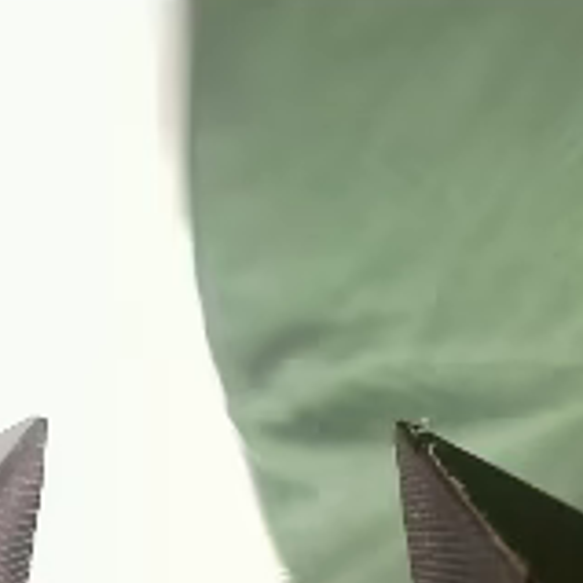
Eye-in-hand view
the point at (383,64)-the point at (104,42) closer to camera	The point at (104,42).
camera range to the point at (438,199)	22 cm.
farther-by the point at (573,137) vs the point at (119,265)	3 cm.
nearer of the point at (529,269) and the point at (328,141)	The point at (328,141).
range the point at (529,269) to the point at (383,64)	9 cm.
